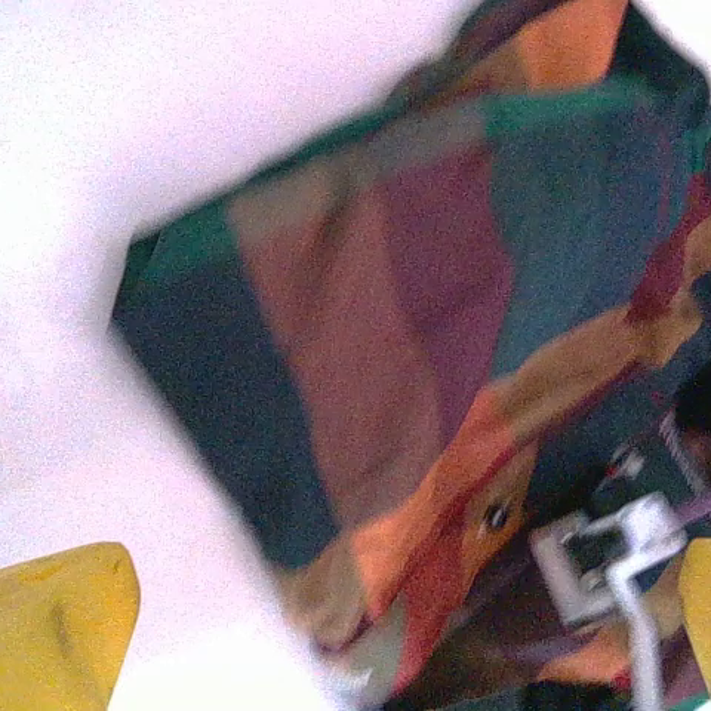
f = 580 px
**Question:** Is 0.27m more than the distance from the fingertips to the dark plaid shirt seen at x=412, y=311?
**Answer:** Yes

